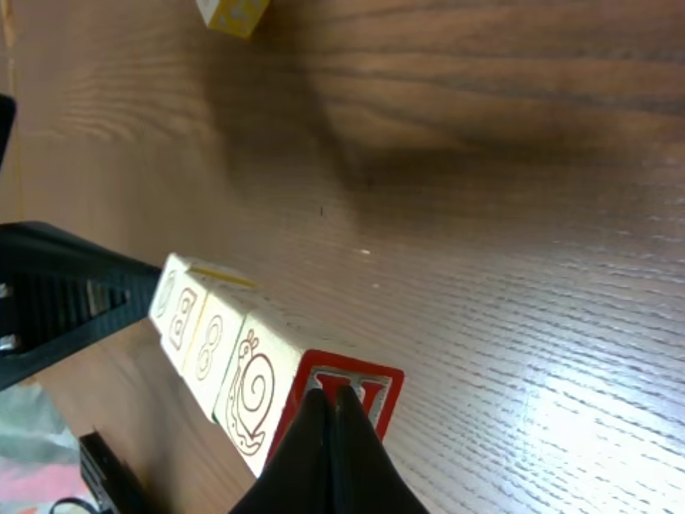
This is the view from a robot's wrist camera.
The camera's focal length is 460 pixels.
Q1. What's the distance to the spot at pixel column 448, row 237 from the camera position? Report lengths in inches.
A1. 8.0 inches.

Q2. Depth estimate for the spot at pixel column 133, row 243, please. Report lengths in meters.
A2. 0.445 meters.

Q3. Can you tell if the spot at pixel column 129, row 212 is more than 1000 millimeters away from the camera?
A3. Nope.

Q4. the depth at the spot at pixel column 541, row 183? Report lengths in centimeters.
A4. 17.3 centimeters.

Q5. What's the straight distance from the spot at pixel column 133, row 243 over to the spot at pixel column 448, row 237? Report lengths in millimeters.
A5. 349 millimeters.

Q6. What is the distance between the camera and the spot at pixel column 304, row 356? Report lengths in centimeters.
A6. 10.1 centimeters.

